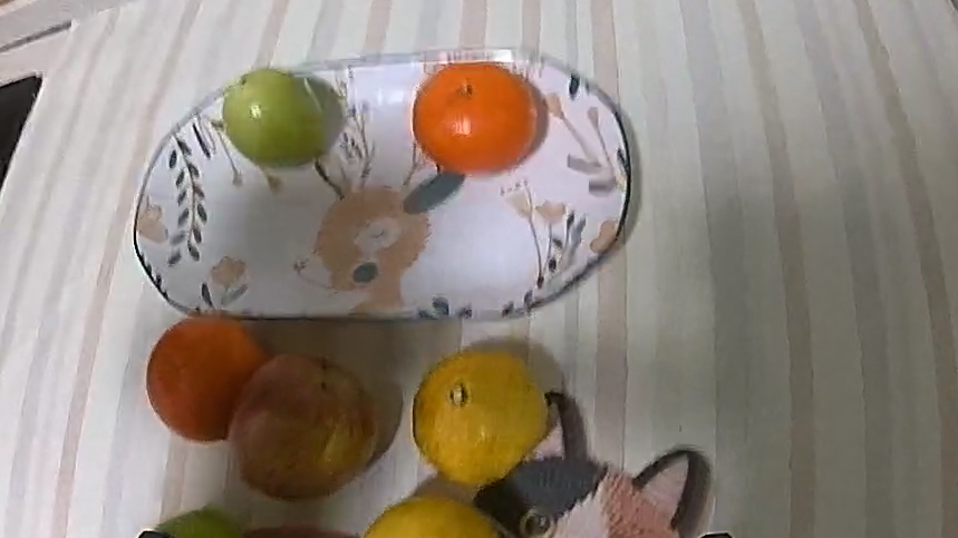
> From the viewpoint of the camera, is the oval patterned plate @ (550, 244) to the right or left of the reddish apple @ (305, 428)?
Right.
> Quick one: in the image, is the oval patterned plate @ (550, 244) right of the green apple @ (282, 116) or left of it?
Right.
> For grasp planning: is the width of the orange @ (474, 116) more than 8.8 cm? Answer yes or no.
No.
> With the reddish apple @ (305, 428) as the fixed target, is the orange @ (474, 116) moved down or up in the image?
Down.
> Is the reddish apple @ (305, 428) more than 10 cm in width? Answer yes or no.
No.
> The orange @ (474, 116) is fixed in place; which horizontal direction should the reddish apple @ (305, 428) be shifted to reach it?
Right.
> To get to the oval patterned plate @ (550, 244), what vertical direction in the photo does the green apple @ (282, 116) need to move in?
Down.
